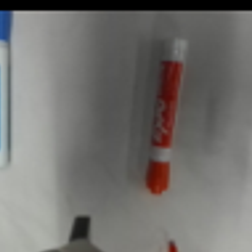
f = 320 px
| the desk near (x=80, y=187) ↔ the spot at (x=210, y=150) distance | 5 inches |
| depth reading for the desk near (x=80, y=187) | 11 inches |
| the spot at (x=187, y=131)–the spot at (x=88, y=152) distance | 3 inches |
